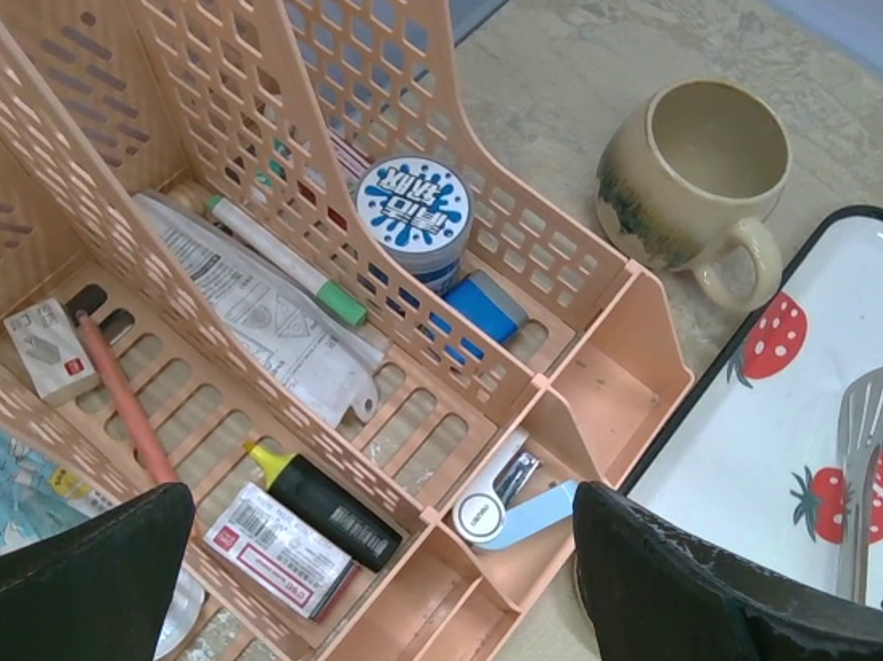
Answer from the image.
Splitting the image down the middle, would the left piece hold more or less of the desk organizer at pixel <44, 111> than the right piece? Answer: more
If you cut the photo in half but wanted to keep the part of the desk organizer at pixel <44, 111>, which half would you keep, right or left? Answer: left
